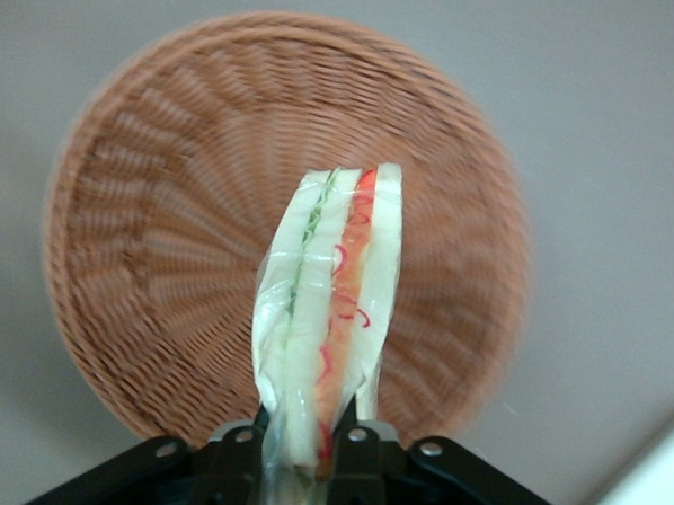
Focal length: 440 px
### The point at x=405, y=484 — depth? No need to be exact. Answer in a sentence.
In this image, the depth of the point at x=405, y=484 is roughly 10 cm.

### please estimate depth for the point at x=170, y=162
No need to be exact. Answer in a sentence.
Measured from the camera, the point at x=170, y=162 is 30 cm away.

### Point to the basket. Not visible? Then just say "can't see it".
x=163, y=232

